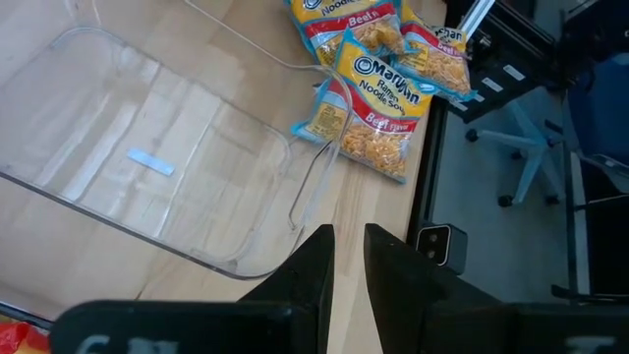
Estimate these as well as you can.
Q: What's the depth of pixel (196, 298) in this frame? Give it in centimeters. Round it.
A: It's roughly 26 centimeters from the lens.
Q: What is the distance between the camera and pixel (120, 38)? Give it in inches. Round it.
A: Maybe 12 inches.
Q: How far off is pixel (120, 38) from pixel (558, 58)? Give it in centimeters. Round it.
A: I get 70 centimeters.
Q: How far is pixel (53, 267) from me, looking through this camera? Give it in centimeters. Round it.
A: Depth: 23 centimeters.
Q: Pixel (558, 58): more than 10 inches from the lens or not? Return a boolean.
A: true
